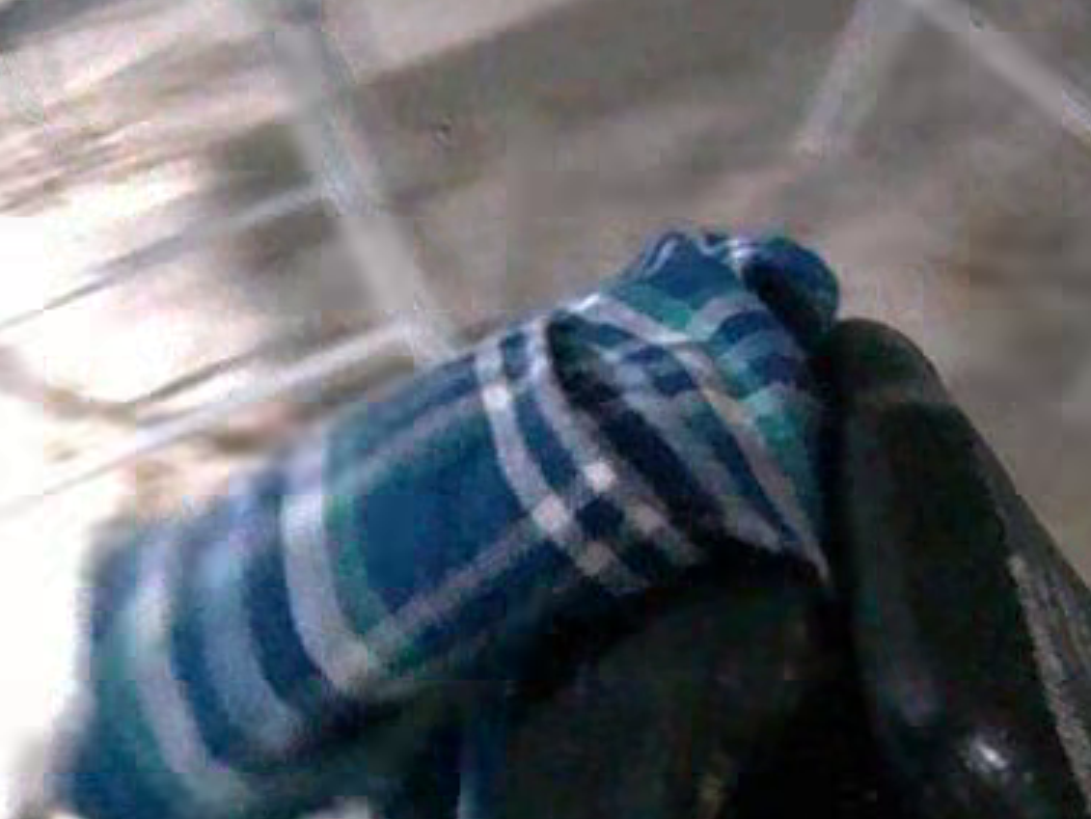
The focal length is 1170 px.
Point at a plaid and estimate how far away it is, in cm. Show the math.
Pixel: (282, 632)
Edges: (377, 401), (513, 676)
Span in pixels = √((513 − 377)² + (676 − 401)²) = 307 px
True span ≈ 1.8 cm
Depth = focal length × true span / span in pixels = 1170 × 1.8 / 307 = 6.9 cm
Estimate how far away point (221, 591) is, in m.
0.068
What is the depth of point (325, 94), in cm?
82.7
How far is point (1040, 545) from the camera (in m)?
0.071
